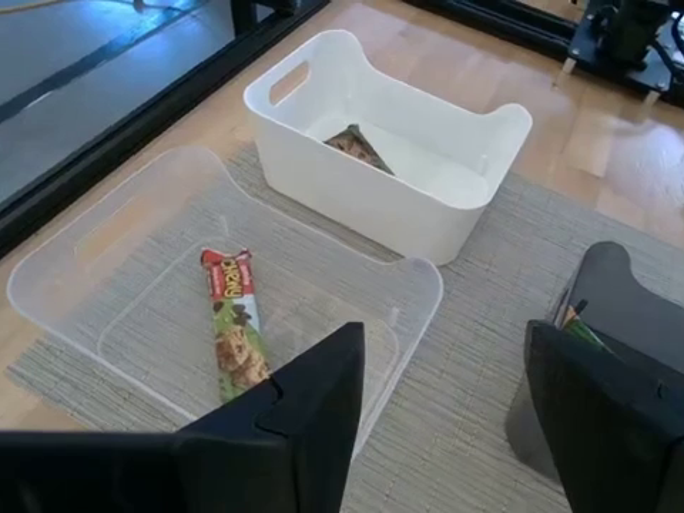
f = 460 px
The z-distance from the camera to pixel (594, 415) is 69 mm.
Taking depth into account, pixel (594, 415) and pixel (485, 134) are 355 mm apart.
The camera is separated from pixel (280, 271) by 353 mm.
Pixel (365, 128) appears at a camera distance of 448 mm.
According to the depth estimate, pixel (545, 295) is 355 mm from the camera.
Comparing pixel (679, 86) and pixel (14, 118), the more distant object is pixel (14, 118).
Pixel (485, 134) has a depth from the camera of 389 mm.
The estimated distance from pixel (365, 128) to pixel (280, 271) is 178 mm.
